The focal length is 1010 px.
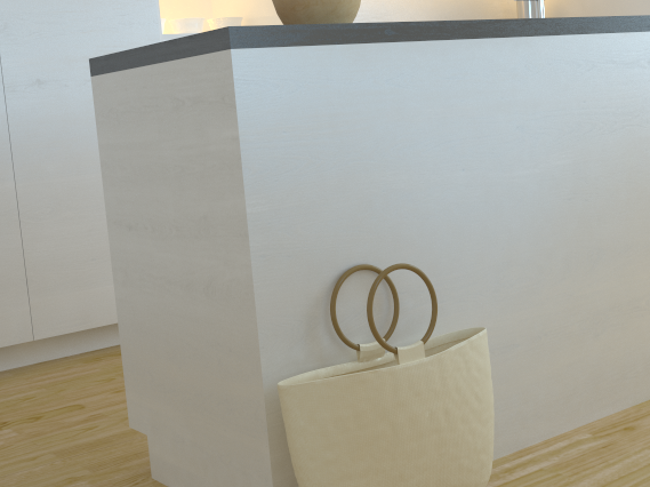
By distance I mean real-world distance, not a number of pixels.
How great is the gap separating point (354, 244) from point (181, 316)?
397 mm

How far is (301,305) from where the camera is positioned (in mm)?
1892

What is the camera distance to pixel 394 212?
202 centimetres

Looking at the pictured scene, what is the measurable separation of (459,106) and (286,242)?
52 cm

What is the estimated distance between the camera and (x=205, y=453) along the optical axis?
81.5 inches

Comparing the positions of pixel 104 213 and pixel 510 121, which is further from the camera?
pixel 104 213

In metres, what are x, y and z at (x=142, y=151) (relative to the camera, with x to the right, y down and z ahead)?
(-0.38, -0.19, 2.10)

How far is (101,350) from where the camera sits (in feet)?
12.0

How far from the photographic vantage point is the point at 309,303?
190 cm

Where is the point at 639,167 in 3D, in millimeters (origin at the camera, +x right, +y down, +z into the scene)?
(769, -187, 2482)

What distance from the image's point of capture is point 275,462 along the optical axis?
188cm

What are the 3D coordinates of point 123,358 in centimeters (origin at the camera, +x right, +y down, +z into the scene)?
(-46, 26, 233)

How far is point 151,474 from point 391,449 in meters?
0.71

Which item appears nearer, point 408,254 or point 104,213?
point 408,254

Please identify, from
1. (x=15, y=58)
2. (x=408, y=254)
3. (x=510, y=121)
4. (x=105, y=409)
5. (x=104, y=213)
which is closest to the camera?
(x=408, y=254)

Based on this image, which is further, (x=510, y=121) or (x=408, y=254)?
(x=510, y=121)

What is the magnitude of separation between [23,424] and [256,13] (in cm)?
208

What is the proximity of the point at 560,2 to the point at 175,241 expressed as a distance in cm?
395

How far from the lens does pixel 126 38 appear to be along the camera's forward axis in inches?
141

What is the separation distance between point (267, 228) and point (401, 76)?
434 millimetres

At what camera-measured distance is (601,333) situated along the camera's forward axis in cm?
242

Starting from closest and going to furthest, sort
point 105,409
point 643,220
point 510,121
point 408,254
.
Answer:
point 408,254, point 510,121, point 643,220, point 105,409

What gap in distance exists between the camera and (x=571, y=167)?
2.33m
